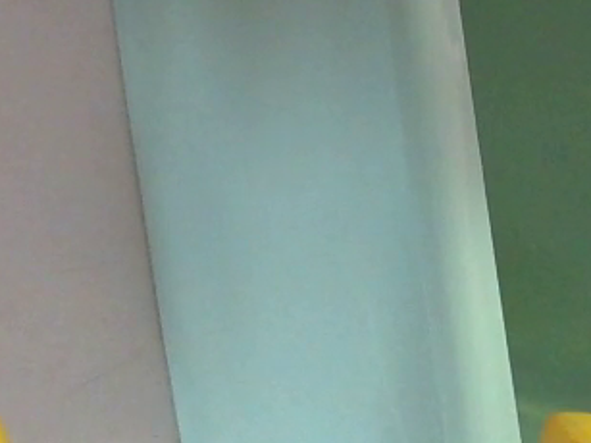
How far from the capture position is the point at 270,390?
24.4 cm

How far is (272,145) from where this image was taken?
0.711 ft

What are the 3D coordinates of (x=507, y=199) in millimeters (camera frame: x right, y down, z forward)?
(116, -13, 423)

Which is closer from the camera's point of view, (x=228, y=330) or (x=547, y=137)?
(x=228, y=330)

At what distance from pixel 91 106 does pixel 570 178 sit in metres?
0.245

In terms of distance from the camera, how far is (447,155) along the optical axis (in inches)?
6.26

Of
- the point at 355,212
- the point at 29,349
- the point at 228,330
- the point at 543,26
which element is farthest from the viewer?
the point at 543,26

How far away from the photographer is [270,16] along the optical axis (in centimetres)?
20.6

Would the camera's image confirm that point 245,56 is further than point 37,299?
No

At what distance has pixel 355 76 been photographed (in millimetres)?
177

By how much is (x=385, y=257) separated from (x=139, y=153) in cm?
16.3

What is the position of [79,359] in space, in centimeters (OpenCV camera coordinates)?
(-8.7, 5.5, 30.6)

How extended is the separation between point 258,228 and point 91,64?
5.00 inches

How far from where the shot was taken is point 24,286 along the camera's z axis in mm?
291

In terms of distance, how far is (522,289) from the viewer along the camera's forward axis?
0.420m

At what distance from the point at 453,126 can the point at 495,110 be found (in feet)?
0.910

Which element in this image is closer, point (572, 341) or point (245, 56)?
point (245, 56)

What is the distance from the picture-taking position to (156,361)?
1.075 ft

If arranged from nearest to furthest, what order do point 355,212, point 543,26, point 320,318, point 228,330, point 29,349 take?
point 355,212 < point 320,318 < point 228,330 < point 29,349 < point 543,26

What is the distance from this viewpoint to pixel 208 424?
0.967 feet

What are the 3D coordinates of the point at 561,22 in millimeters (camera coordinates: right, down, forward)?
(136, -103, 388)

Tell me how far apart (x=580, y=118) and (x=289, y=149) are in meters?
0.234

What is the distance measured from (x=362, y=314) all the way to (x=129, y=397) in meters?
0.162
